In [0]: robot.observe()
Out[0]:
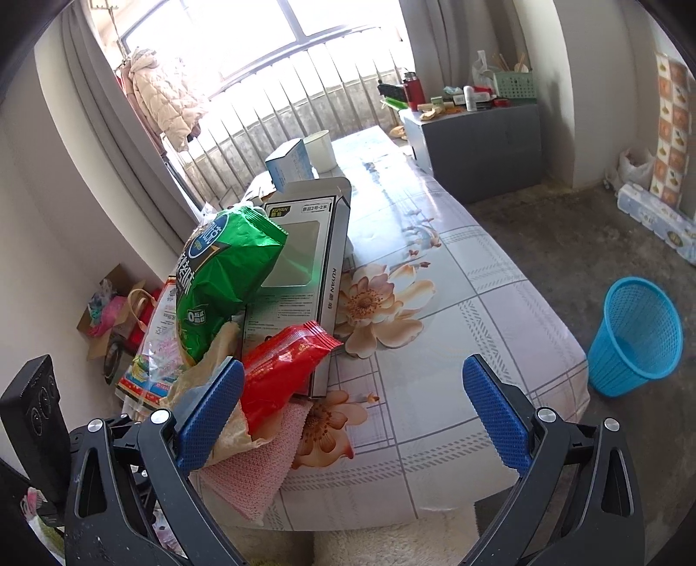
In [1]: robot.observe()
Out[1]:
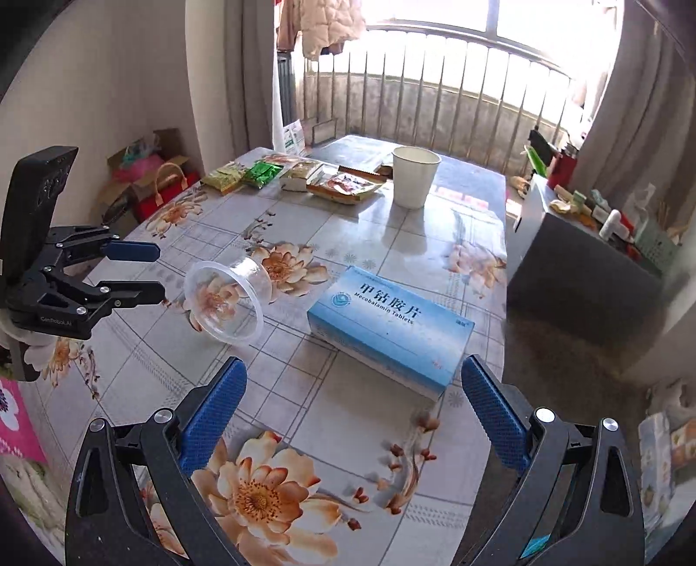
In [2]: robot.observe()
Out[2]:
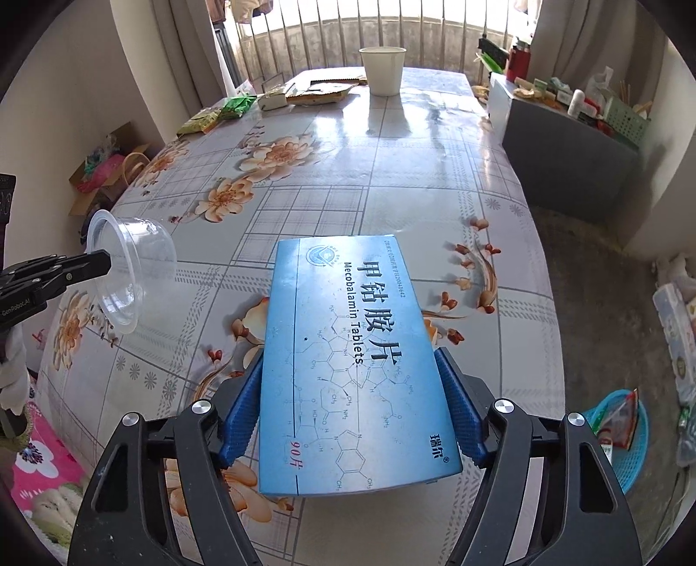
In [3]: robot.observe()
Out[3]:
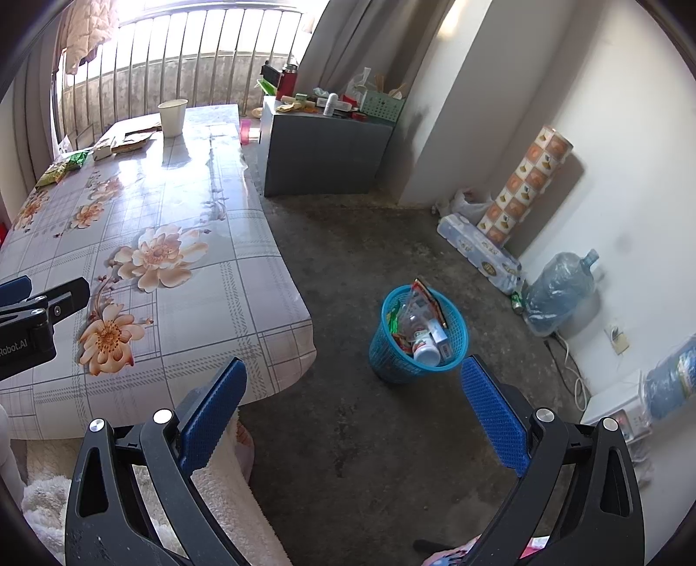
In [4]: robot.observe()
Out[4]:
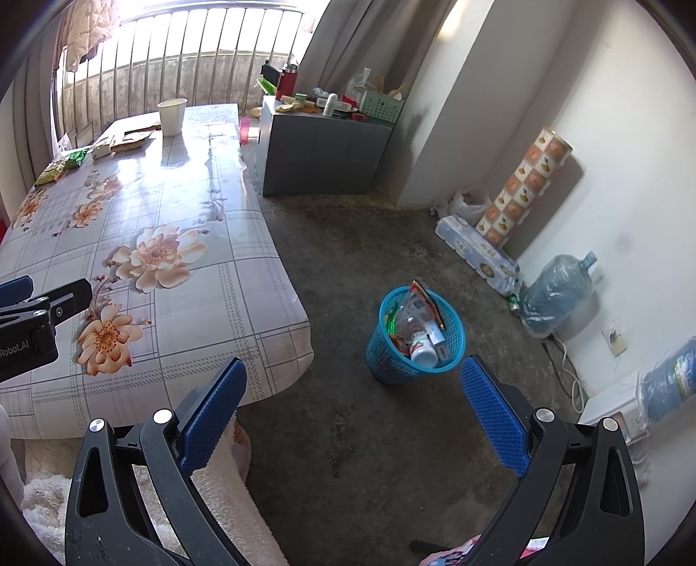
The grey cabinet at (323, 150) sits 1042 mm from the camera.
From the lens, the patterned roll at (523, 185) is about 1027 mm away.
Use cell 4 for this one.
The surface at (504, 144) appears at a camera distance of 1229 mm.
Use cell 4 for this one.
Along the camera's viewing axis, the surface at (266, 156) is 967 mm out.
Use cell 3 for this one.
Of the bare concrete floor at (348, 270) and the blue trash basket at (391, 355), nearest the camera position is the blue trash basket.
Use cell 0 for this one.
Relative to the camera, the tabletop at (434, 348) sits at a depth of 203 mm.
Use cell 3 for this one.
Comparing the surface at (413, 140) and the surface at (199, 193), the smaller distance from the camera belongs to the surface at (199, 193).
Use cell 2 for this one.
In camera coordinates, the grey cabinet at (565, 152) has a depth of 585 mm.
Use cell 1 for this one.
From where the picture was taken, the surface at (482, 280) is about 286 mm away.
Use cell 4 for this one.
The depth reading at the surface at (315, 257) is 977 mm.
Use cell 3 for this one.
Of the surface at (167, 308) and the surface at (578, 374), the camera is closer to the surface at (167, 308).
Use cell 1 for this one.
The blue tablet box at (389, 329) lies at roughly 200 mm from the camera.
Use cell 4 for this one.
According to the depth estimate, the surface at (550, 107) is 911 mm from the camera.
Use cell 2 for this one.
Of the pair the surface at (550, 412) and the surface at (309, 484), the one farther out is the surface at (550, 412).
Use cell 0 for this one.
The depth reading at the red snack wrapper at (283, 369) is 163 mm.
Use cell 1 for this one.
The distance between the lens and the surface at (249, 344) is 221 mm.
